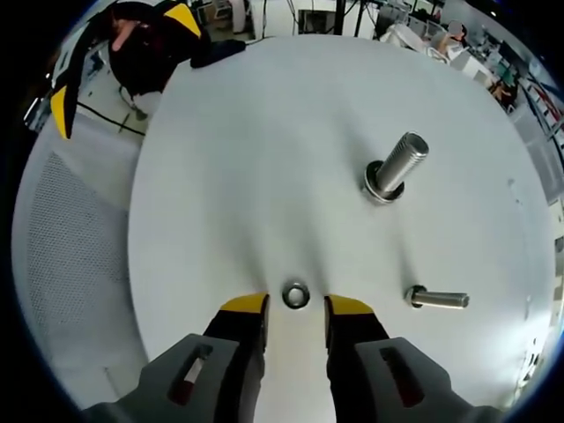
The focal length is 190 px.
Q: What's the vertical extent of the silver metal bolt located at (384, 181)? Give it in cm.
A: 6.7 cm.
